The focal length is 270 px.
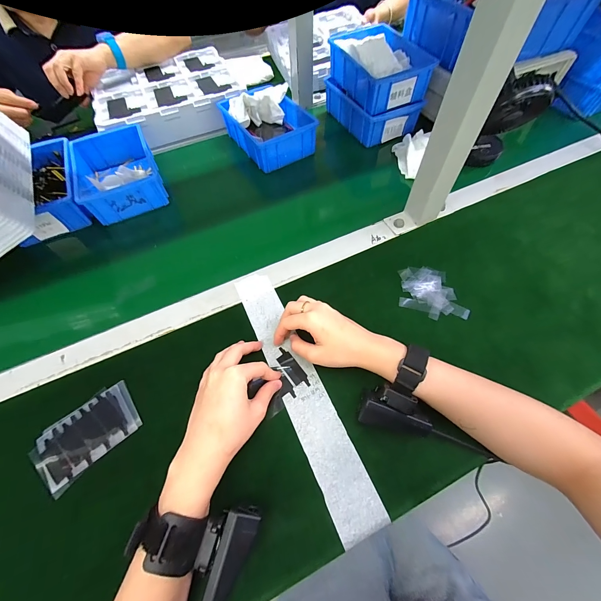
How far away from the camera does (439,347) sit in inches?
13.50

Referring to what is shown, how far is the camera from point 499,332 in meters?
0.356

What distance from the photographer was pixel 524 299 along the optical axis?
1.242 feet

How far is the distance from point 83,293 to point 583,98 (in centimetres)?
107.0

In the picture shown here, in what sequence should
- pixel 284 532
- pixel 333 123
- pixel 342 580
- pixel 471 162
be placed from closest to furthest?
pixel 284 532 → pixel 342 580 → pixel 471 162 → pixel 333 123

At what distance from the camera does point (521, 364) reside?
1.091ft

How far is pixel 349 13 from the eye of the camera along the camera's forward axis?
31.63 inches

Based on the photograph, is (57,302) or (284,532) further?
(57,302)

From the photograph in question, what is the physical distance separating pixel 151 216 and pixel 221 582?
54.8 centimetres

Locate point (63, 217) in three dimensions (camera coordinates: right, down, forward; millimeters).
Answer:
(-396, -139, 458)

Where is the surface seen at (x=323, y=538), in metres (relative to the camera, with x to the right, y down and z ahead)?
(0.022, 0.222, 0.256)

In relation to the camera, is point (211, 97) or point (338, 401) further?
point (211, 97)

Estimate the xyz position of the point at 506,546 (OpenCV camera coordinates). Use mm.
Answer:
(598, 714, 796)

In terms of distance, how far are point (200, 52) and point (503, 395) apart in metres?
0.986

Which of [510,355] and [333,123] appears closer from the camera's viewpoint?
[510,355]

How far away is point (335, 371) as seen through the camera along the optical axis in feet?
1.098

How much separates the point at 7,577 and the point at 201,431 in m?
0.293

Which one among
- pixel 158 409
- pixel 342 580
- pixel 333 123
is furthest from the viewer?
pixel 333 123

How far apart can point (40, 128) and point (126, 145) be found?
280 millimetres

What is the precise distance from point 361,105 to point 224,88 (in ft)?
1.012

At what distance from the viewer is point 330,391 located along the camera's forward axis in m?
0.325

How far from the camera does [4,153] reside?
0.400 metres

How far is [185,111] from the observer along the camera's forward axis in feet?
1.890
